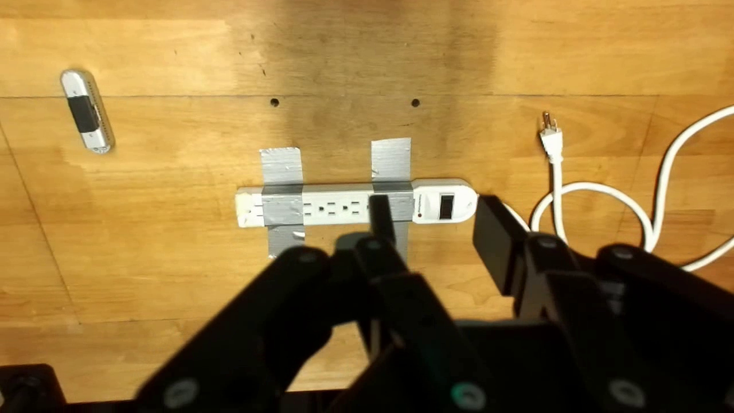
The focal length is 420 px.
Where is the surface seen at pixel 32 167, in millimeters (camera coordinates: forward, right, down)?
(497, -395, -48)

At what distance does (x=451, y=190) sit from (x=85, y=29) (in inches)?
17.08

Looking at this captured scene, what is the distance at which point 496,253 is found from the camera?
0.152 metres

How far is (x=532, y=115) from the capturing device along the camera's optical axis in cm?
50.5

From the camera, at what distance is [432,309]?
0.296 feet

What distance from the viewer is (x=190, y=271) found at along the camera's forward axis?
22.19 inches

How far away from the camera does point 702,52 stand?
1.602ft

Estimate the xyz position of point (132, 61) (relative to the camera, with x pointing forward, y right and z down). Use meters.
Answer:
(0.457, -0.256, -0.159)

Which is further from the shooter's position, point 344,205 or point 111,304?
point 111,304

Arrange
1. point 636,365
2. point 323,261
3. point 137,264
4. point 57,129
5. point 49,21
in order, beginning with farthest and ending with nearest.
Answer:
1. point 137,264
2. point 57,129
3. point 49,21
4. point 323,261
5. point 636,365

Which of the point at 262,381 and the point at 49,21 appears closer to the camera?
the point at 262,381

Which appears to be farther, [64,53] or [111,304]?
[111,304]

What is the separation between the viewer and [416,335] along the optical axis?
0.081m

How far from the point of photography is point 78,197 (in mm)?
515

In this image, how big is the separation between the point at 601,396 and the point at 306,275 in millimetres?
68

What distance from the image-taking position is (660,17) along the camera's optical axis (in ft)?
1.544

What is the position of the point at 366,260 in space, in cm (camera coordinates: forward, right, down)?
(11.8, -0.1, 1.5)

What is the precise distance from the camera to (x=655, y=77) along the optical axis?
1.628 feet

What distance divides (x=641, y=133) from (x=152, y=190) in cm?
60.7

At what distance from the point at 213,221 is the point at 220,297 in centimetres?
11.7

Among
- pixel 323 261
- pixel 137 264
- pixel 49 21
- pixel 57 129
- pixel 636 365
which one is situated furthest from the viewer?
pixel 137 264

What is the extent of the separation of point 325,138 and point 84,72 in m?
0.265

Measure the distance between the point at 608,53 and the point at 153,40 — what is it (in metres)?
0.505
